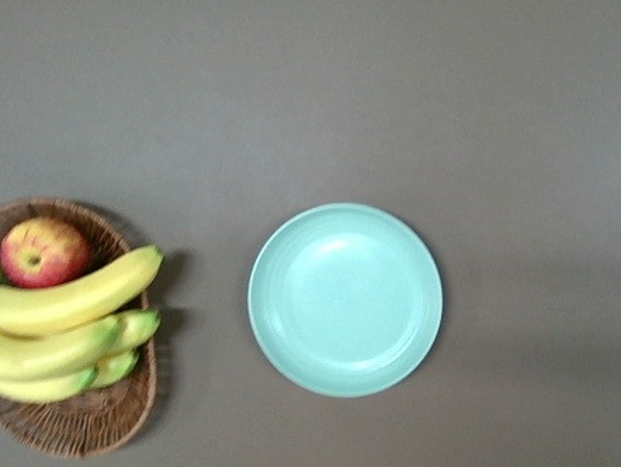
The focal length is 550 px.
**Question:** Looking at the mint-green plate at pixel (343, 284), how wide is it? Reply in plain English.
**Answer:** Close to 19.9 centimeters.

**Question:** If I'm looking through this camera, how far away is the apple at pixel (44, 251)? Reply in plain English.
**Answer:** The depth is 51.3 centimeters.

